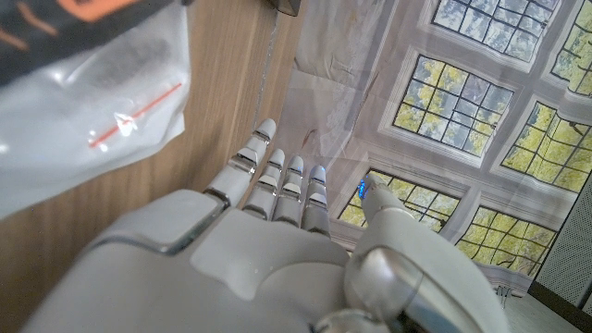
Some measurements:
camera distance pixel (x=492, y=80) minus pixel (x=67, y=233) (centimetres): 43
range to pixel (x=112, y=59) (centimetres): 7
Distance (pixel (x=112, y=59), pixel (x=181, y=79)) (centimetres): 4
pixel (x=192, y=81) distance from lens (centimetres): 13
pixel (x=181, y=79) or pixel (x=283, y=257) farther away: pixel (x=181, y=79)
the plastic bag at (x=83, y=102) z distance from camera (centimetres): 6
viewer distance to pixel (x=191, y=243) (centimetres): 6
